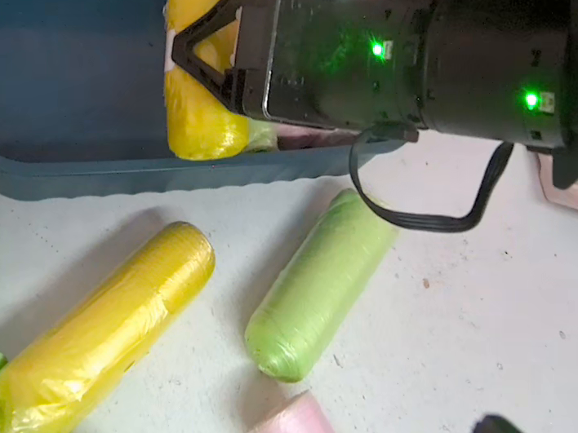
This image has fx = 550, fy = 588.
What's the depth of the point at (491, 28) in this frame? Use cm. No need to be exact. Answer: 21 centimetres
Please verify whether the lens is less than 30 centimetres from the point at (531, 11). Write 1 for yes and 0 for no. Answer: 1
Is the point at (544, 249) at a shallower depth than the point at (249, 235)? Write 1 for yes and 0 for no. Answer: 0
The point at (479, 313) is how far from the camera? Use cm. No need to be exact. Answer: 49 centimetres
